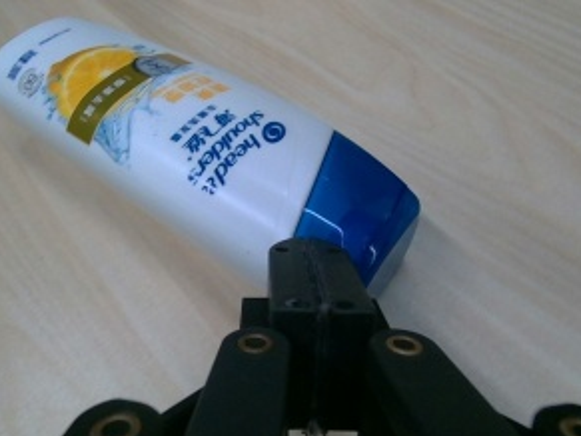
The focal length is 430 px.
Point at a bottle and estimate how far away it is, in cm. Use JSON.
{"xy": [228, 163], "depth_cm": 12.3}
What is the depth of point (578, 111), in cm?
15.5
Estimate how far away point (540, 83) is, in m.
0.163
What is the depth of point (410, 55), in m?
0.180
